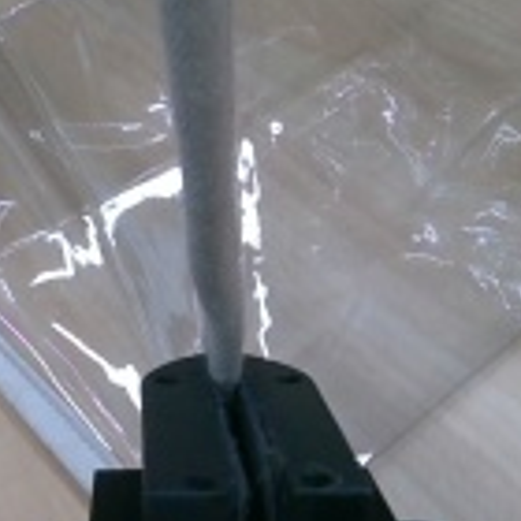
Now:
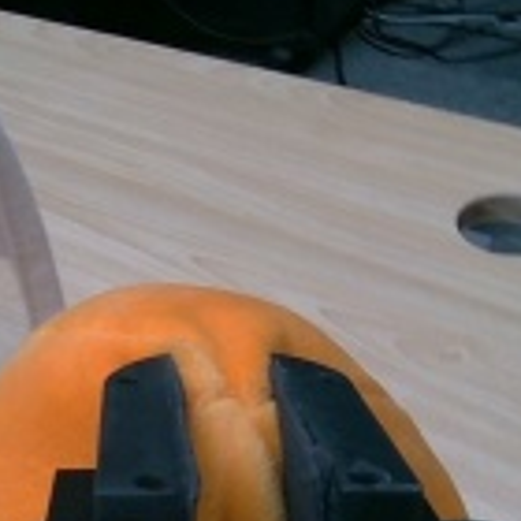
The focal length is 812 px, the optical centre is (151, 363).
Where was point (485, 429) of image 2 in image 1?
out of view
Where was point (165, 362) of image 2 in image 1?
moved
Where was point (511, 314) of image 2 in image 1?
out of view
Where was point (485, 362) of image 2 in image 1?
out of view
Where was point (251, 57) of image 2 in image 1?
out of view
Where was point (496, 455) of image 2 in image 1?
out of view
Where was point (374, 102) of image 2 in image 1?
out of view
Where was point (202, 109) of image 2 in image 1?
out of view
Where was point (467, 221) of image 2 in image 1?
out of view
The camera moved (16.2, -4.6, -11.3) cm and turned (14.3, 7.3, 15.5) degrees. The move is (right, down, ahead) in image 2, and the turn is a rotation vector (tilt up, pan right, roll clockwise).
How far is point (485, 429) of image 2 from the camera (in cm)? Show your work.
In image 1: out of view, so can't triangulate
Depth: about 32.0 cm
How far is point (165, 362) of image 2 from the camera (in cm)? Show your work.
In image 1: it moved, so can't triangulate
Depth: about 11.9 cm
